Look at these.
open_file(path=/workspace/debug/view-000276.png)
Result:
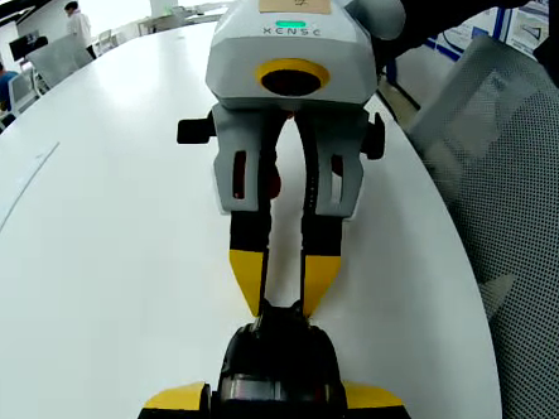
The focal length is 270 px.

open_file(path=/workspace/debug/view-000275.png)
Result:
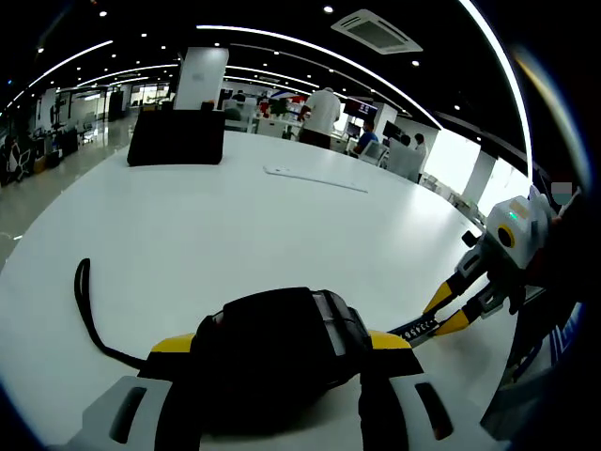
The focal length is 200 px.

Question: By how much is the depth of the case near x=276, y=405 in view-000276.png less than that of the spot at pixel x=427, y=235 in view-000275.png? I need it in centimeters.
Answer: 32.0 cm.

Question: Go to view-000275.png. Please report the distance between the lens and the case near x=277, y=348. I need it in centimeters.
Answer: 5.9 cm.

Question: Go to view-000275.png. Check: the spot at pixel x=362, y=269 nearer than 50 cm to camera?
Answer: Yep.

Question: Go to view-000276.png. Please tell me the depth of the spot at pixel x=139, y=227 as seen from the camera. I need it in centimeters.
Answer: 22.6 cm.

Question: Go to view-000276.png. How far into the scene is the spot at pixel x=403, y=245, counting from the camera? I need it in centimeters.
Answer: 20.9 cm.

